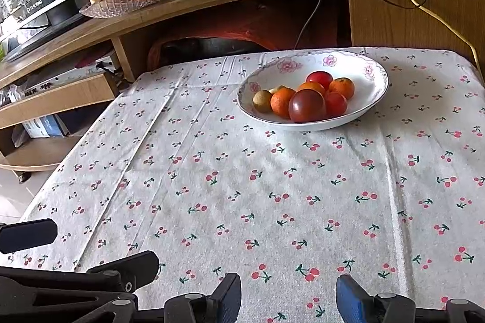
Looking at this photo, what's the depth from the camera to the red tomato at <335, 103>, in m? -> 0.346
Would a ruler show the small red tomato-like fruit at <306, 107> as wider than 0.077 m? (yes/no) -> no
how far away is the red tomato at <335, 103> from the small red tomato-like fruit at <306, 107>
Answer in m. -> 0.039
